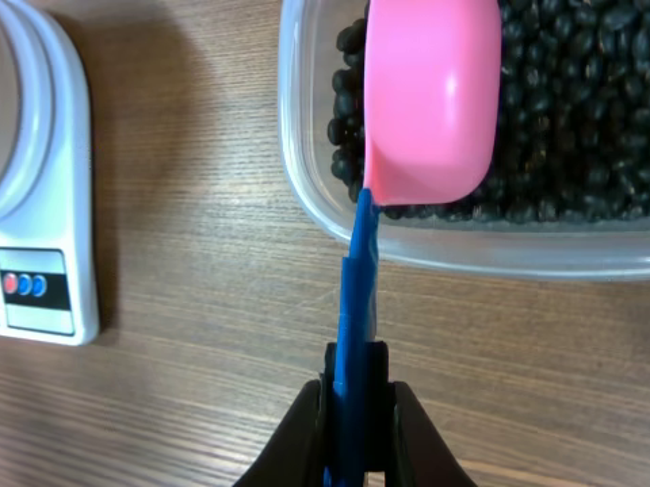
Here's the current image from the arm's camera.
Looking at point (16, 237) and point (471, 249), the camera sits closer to point (471, 249).
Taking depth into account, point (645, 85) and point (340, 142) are 10.7 centimeters apart.
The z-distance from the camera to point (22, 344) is 33.1 centimeters.
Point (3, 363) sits 34.2 centimeters from the camera.
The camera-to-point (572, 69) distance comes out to 15.4 centimeters.
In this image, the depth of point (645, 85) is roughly 14.0 centimeters.
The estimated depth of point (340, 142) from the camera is 16.1 centimeters.
